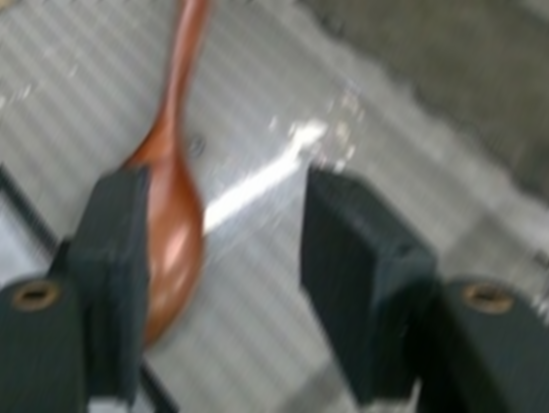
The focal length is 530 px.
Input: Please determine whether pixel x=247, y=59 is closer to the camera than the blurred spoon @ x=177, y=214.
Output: no
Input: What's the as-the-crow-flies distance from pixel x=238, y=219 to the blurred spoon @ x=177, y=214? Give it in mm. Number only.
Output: 27
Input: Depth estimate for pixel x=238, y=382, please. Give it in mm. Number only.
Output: 178
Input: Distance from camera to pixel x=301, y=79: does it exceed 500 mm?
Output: no
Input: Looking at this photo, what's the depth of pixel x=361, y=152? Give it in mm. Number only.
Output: 223
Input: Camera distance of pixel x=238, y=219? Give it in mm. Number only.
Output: 203
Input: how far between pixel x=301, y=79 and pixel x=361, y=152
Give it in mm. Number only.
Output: 42
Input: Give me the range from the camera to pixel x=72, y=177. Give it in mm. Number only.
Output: 197
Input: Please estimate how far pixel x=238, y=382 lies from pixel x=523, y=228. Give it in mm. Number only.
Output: 124
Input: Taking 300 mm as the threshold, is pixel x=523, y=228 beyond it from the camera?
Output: no
